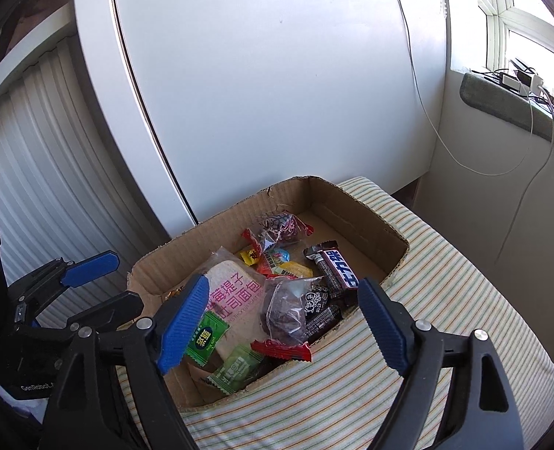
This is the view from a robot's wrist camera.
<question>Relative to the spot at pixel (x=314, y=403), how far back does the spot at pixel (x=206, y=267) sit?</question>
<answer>3.2 in.</answer>
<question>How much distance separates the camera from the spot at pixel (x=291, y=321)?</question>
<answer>5.9 in.</answer>
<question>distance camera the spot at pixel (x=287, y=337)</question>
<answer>5.6 in.</answer>
